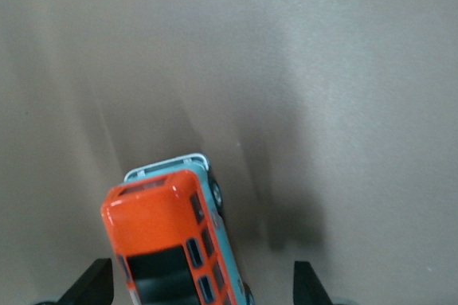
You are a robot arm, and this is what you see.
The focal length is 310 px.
### Could you tell me the side and height adjustment to line the gripper up with the bus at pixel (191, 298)?
Left: 0.005 metres, down: 0.000 metres.

